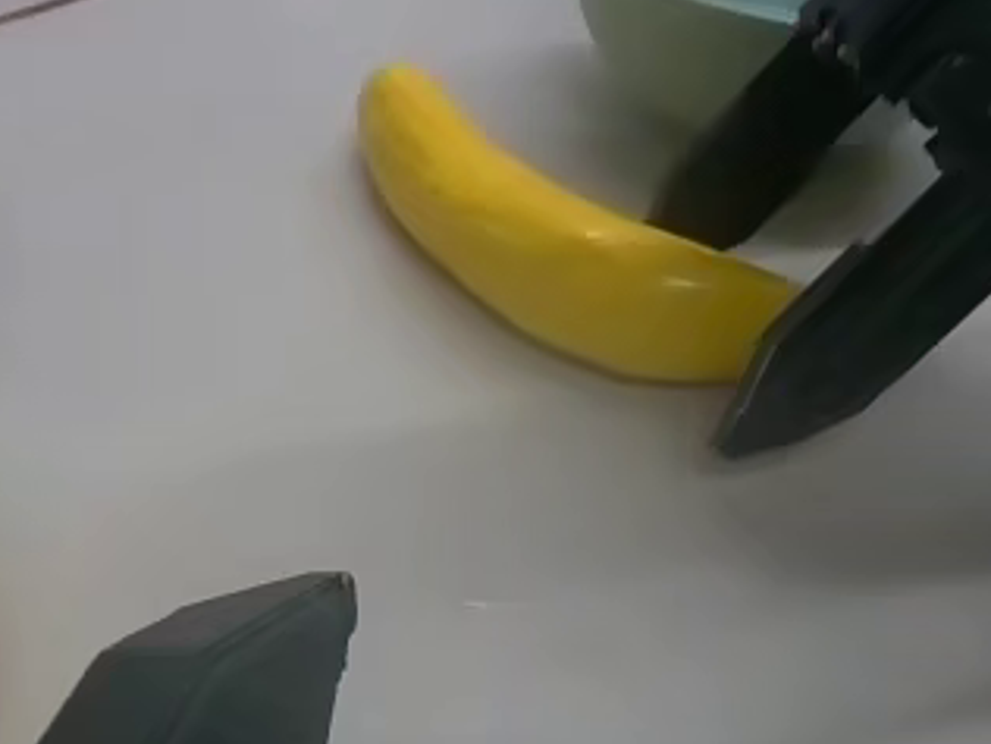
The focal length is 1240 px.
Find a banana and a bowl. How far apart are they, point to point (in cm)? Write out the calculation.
Banana: at (613, 293), depth ~ 26.5 cm
Bowl: at (691, 14), depth ~ 30.5 cm
Gap in the image plane ~ 8.0 cm
Depth gap = 30.5 - 26.5 = 4.0 cm
Distance = sqrt(gap in the image plane**2 + depth gap**2) = sqrt(8.0**2 + 4.0**2) = 8.9 cm
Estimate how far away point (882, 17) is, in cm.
21.7
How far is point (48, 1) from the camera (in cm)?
37.5
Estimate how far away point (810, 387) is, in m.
0.248
